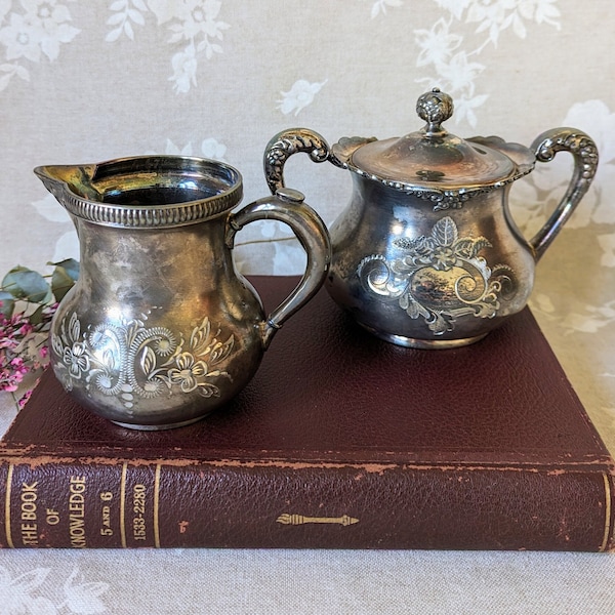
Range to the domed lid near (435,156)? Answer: 515 mm
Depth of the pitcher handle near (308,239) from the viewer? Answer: 473 mm
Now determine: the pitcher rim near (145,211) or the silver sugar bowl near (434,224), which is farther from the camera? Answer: the silver sugar bowl
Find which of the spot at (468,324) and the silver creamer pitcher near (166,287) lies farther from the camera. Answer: the spot at (468,324)
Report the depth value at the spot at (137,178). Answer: 497 mm
